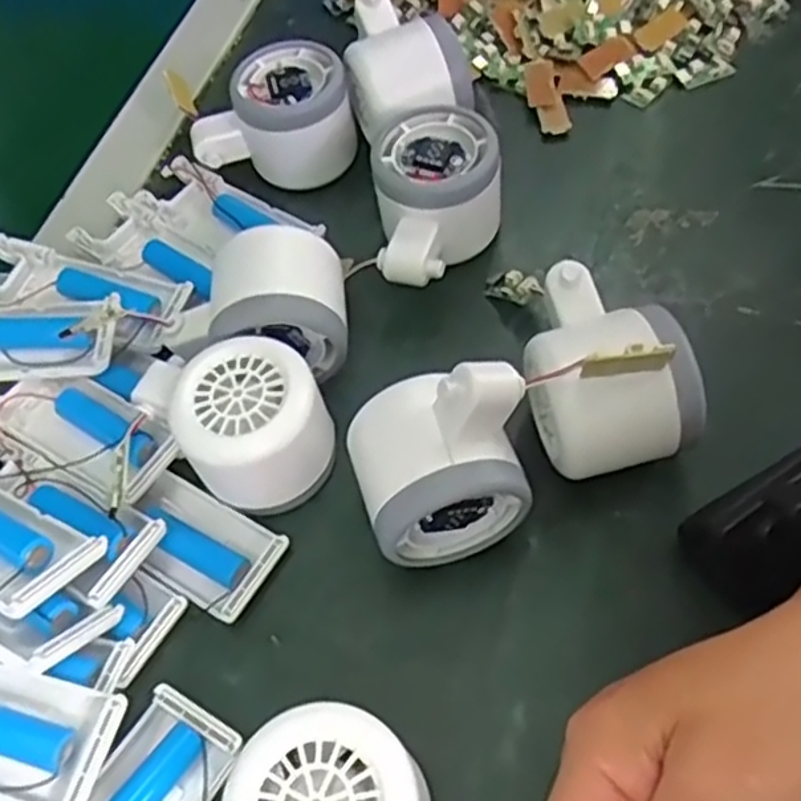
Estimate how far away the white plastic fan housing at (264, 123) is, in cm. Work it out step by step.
Opposite edges: (191, 126), (356, 127)
True size ~ 8.9 cm
Apparent size = sqrt((356 - 191)**2 + (127 - 126)**2) = 165 px
Focal length ~ 820 px
Distance = focal length * true size / apparent size = 820 * 8.9 / 165 = 44.2 cm
